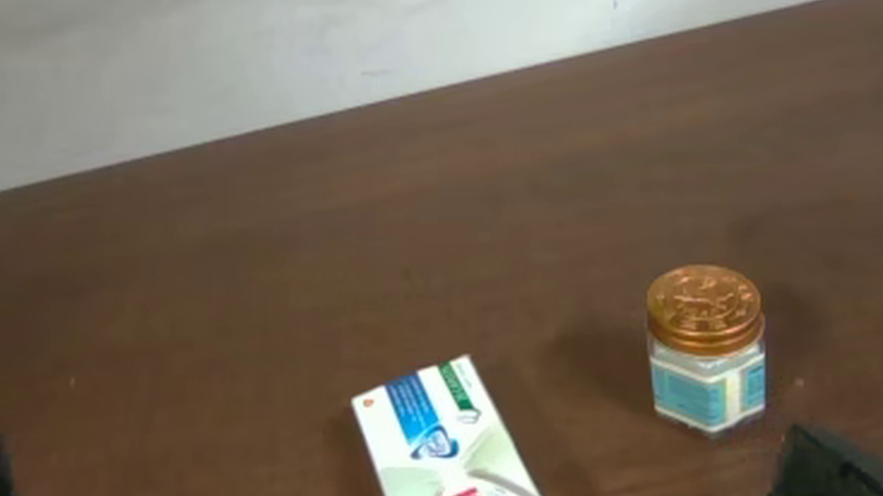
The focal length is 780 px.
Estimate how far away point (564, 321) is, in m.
0.364
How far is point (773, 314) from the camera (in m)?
0.336
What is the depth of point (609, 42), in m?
0.617
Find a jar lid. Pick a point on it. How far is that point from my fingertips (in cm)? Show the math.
Where the fingertips would meet: pixel (393, 472), depth ~ 9.5 cm
Jar lid: pixel (701, 299), depth ~ 27.9 cm
Ahead = object depth - fingertip depth = 27.9 - 9.5 = 18.4 cm
Right of the fingertips ~ 10.8 cm
Down from the fingertips ~ 0.3 cm
Total distance = sqrt(ahead**2 + right**2 + down**2) = sqrt(18.4**2 + 10.8**2 + 0.3**2) = 21.3 cm
